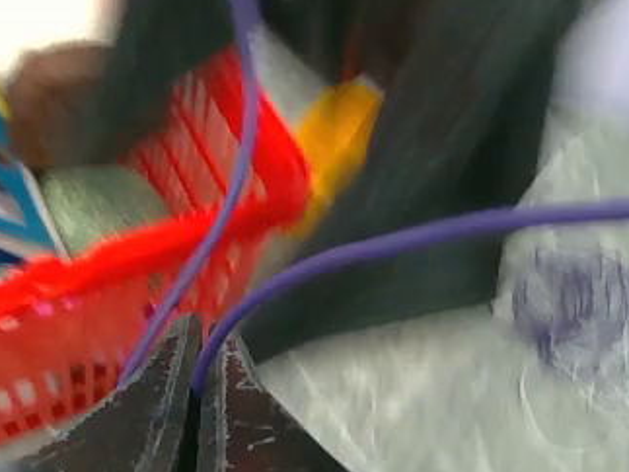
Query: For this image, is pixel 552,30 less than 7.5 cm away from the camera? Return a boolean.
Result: False
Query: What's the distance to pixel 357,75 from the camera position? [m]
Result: 0.217 m
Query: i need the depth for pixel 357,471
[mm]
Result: 557 mm
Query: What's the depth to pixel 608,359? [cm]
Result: 65.1 cm
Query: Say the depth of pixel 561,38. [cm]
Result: 13.1 cm
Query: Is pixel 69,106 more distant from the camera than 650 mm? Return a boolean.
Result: False
